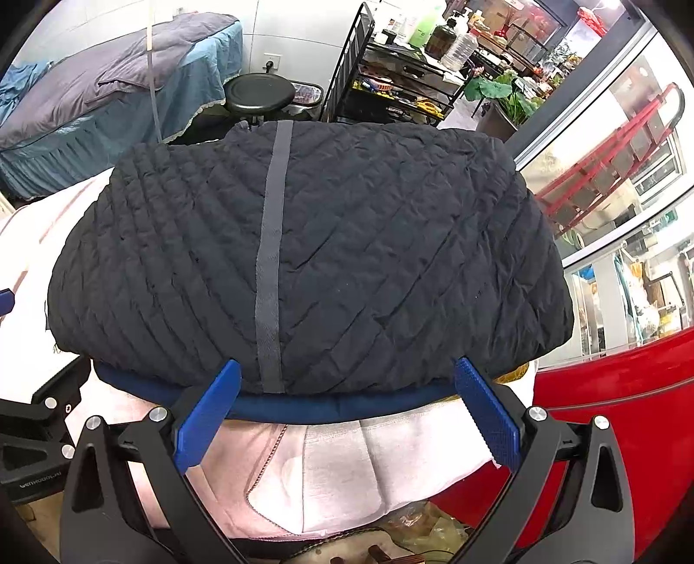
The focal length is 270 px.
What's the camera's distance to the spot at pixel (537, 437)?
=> 2 inches
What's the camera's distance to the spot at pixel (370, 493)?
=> 11 inches
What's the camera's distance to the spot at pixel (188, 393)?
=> 3 inches
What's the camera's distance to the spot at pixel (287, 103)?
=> 34 inches
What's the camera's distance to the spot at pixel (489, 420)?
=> 3 inches
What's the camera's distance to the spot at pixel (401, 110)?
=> 27 inches
